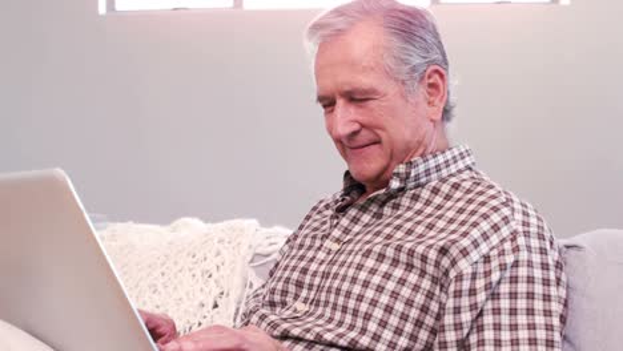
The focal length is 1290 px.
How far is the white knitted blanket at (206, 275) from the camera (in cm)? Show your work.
Edge pixels: (101, 243), (292, 231)
Physical size ≈ 29.5 cm
Size in the image = √((292 − 101)² + (243 − 231)²) = 191 px
Depth = focal length × physical size ÷ size in the image = 1290 × 29.5 ÷ 191 = 199.2 cm
